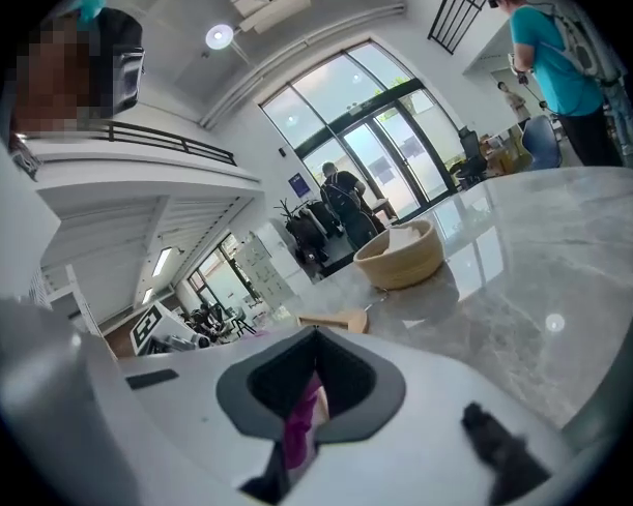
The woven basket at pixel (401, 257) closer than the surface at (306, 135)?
yes

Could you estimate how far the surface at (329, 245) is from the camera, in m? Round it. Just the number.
3.2

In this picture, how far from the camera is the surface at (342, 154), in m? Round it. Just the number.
3.1

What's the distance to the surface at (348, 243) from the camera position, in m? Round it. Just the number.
3.1

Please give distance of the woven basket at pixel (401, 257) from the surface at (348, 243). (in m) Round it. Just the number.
2.9

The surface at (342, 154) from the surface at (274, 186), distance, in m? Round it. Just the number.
1.7

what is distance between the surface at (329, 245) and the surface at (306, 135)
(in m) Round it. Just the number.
2.6

